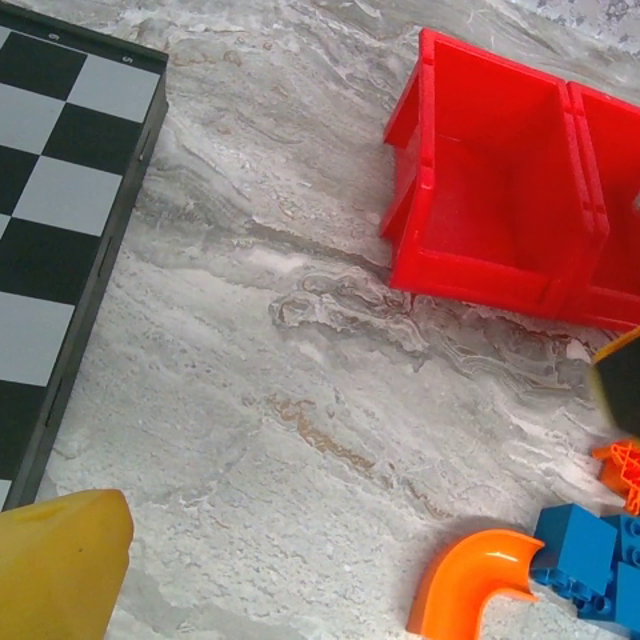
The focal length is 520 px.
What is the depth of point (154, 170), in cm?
33.2
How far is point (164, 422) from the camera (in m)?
0.273
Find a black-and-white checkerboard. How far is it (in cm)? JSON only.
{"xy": [58, 103], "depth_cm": 28.3}
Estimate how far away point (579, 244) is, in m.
0.334
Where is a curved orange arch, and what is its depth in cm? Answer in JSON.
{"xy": [487, 566], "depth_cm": 28.7}
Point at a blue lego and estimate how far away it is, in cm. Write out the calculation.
Location: (572, 563)
Edges: (563, 596), (581, 509)
Size in the image = √((581 − 563)² + (596 − 509)²) = 89 px
Real size ≈ 5.0 cm
Depth = focal length × real size / size in the image = 520 × 5.0 / 89 = 29.2 cm
